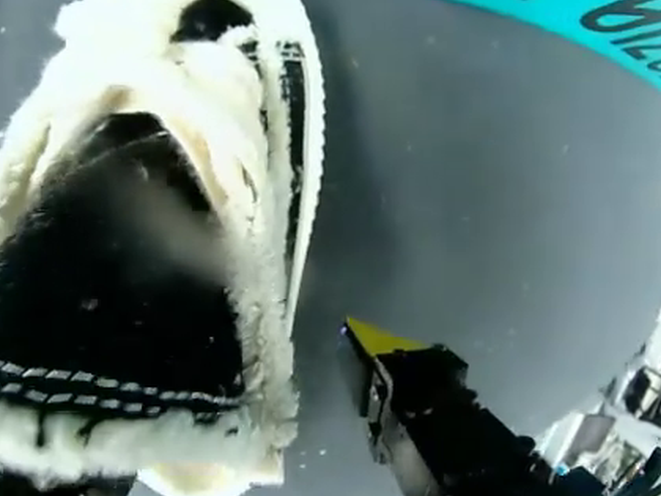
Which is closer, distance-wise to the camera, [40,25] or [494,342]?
[40,25]

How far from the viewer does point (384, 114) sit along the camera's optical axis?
0.478ft

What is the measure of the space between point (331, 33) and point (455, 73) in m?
0.069

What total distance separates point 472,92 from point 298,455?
0.238 metres

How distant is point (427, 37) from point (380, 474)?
28.5 centimetres

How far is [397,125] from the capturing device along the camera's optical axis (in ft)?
0.487

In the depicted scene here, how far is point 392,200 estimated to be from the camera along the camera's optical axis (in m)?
0.157

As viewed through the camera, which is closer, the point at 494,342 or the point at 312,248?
the point at 312,248

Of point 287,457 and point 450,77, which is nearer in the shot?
point 450,77

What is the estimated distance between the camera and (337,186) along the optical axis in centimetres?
14.9

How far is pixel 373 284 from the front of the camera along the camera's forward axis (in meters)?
0.165

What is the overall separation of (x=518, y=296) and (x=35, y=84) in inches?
12.04

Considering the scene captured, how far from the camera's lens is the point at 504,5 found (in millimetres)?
134

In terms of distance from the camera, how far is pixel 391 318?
17.3 centimetres

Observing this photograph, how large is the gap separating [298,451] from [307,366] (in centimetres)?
7.1

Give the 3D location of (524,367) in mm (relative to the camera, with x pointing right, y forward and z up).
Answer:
(154, 216, -95)

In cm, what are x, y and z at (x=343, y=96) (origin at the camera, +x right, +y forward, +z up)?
(0.8, 13.9, 6.7)

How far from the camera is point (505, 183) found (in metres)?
0.171

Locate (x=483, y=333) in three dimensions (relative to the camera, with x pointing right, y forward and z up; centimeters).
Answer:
(9.9, 19.3, -5.6)

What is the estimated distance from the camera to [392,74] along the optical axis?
5.59 inches
